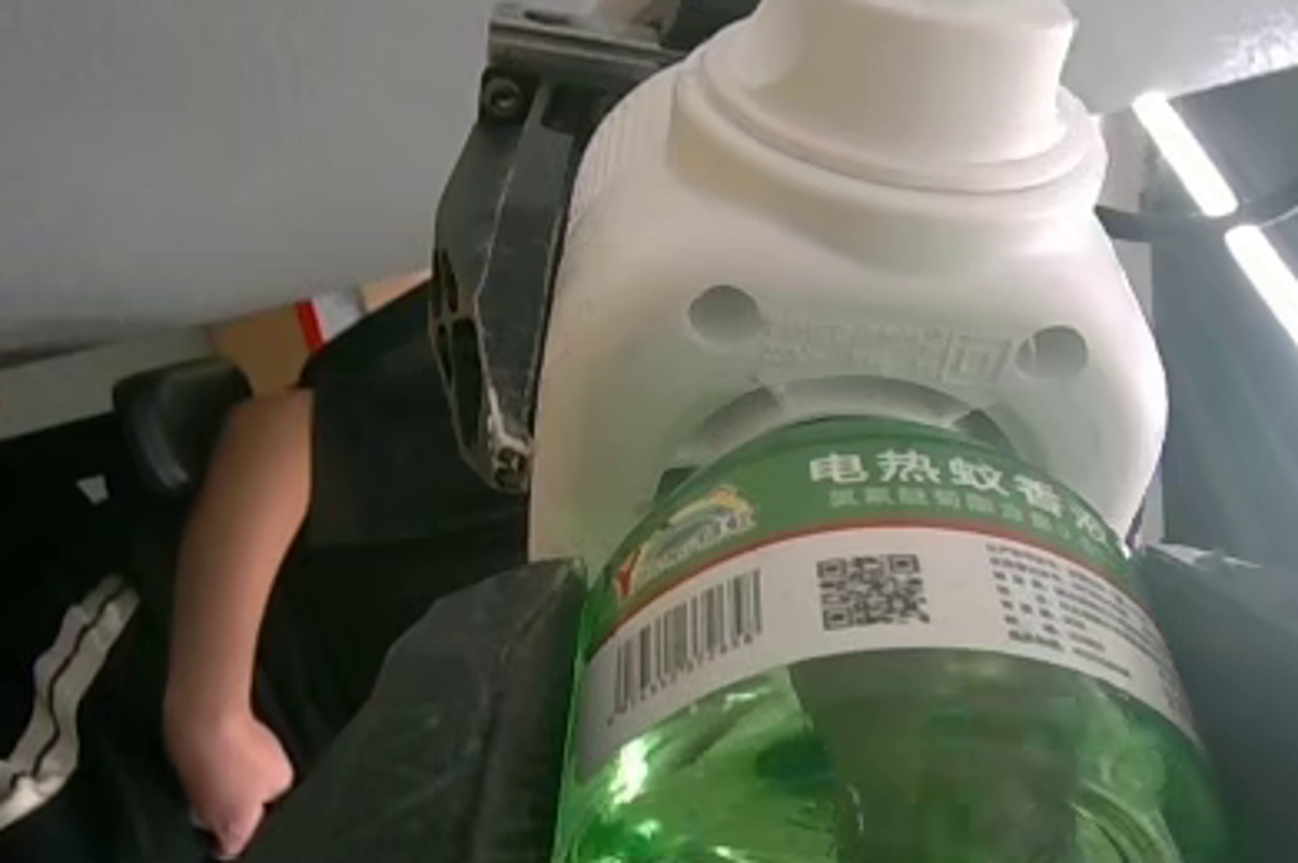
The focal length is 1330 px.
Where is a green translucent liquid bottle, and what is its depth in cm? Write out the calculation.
Position in the image: (884, 824)
Edges: (575, 727), (1214, 804)
Apparent span = √((1214 - 575)² + (804 - 727)²) = 644 px
True span ≈ 3.8 cm
Distance = focal length · true span / apparent span = 1330 · 3.8 / 644 = 7.8 cm
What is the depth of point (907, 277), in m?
0.10
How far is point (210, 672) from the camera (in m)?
0.87
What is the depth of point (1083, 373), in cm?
10.3
